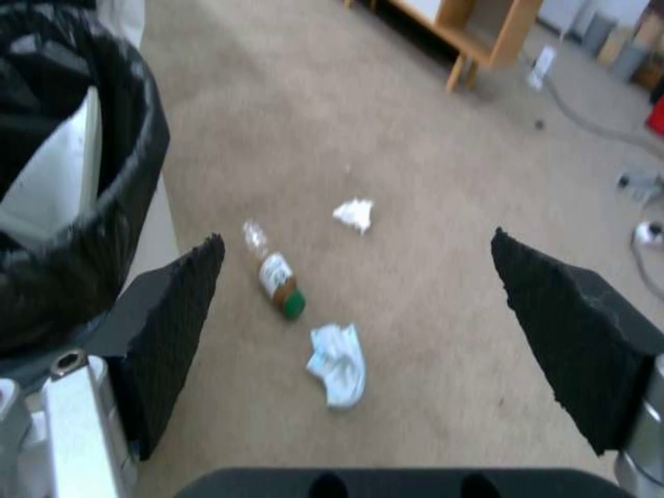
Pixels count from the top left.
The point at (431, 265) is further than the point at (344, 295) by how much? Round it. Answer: 13 centimetres
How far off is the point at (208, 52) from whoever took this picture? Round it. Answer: 107 centimetres
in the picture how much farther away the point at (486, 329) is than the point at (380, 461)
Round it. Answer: 22 centimetres
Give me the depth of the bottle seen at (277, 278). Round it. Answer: 59 centimetres
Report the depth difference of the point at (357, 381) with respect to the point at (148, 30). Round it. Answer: -49 centimetres
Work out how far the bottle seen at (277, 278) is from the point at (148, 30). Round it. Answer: 86 centimetres
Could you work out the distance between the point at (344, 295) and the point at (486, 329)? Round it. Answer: 32 centimetres
